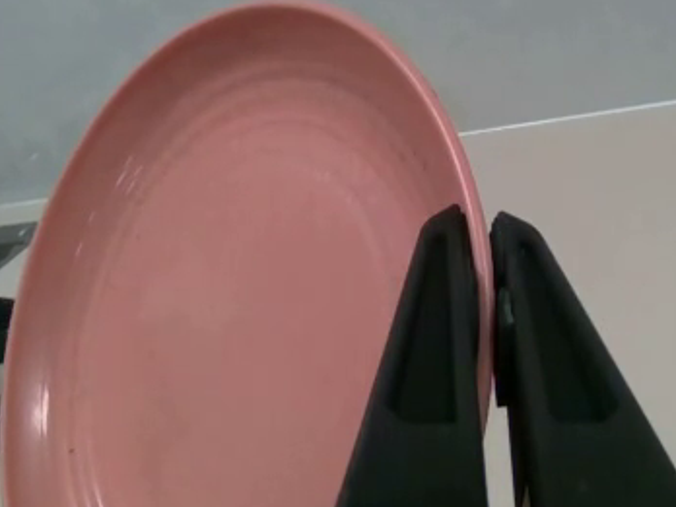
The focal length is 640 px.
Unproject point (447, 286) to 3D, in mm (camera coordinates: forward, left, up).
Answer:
(98, -17, -5)

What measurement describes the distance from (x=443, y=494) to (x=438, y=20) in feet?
2.341

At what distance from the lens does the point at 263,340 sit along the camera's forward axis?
6.48 inches

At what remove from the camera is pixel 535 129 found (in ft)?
2.404

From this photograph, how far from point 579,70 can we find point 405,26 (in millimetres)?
208

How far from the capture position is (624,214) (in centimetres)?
53.4

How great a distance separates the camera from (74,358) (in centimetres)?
19.7

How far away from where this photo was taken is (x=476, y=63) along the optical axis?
730 millimetres

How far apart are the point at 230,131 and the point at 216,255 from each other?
3.3 cm

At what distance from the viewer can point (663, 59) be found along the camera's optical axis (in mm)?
627

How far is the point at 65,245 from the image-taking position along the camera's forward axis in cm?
19.4

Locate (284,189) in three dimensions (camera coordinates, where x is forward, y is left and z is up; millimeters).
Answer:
(164, 13, 16)

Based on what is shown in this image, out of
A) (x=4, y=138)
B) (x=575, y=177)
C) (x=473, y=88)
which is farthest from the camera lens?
(x=4, y=138)

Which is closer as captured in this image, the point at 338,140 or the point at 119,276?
the point at 338,140

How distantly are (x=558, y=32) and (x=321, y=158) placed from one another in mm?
600

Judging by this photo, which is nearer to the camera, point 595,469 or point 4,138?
point 595,469

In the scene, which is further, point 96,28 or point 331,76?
point 96,28

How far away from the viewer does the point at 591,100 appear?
27.32 inches

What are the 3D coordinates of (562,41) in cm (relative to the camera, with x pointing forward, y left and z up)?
(66.4, -24.5, 23.2)

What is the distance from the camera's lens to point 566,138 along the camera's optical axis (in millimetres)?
680

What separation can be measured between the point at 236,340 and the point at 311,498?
0.045 m

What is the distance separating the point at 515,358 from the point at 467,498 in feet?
0.082

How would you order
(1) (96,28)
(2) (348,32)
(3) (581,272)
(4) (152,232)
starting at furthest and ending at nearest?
(1) (96,28), (3) (581,272), (4) (152,232), (2) (348,32)
